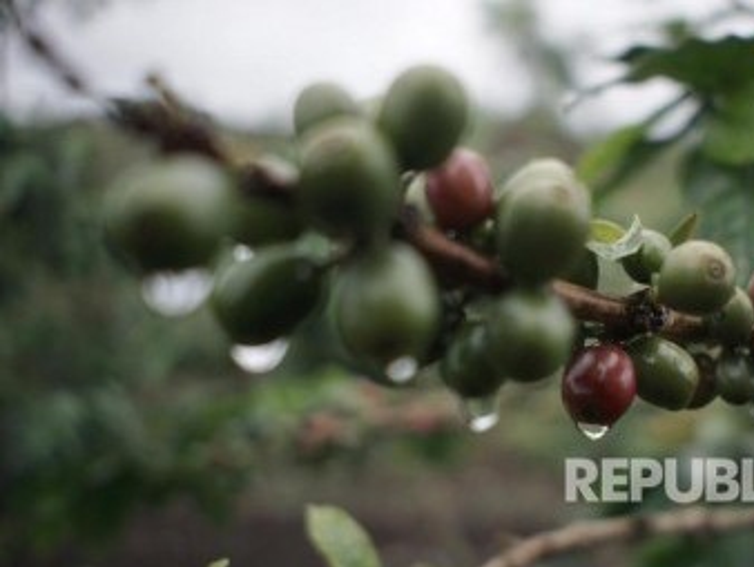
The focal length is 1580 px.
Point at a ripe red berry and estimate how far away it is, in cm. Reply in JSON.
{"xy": [460, 190], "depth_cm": 24.7}
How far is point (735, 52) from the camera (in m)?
0.406
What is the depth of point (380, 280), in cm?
22.5
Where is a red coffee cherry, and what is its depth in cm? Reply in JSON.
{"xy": [598, 385], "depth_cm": 26.4}
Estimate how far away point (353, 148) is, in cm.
22.1
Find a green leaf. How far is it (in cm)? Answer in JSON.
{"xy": [723, 68], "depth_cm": 41.5}
